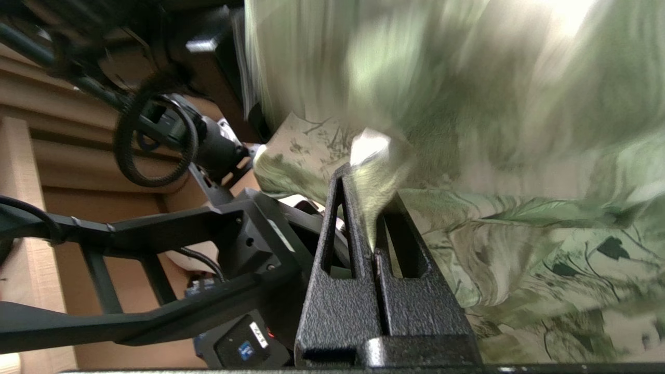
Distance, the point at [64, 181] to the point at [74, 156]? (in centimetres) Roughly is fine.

They're about 13 centimetres apart.

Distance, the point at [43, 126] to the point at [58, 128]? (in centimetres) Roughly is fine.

They're about 5 centimetres apart.

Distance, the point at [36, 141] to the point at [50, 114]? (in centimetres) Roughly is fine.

They're about 13 centimetres apart.

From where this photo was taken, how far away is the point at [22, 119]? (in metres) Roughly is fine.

Close to 1.19 metres.

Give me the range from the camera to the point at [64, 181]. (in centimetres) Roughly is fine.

Somewhere near 145 centimetres.

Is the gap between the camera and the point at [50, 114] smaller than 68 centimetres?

No.

